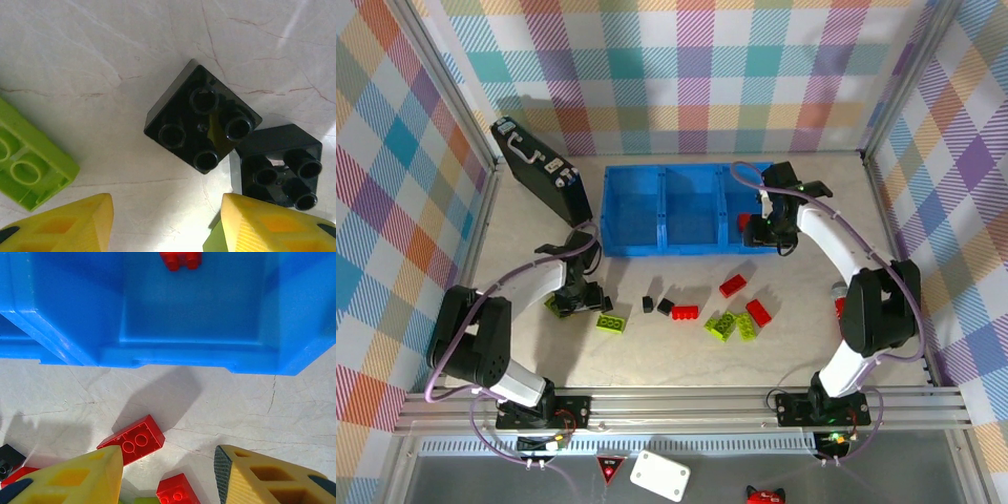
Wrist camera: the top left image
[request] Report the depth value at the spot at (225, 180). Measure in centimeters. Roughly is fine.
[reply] 11 centimeters
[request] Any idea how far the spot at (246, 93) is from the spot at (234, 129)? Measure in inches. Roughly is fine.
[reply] 1 inch
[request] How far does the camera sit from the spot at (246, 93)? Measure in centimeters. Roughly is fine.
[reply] 9 centimeters
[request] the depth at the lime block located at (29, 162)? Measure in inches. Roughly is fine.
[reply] 3 inches
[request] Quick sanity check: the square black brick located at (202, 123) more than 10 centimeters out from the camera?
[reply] nope
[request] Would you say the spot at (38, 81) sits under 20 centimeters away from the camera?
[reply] yep
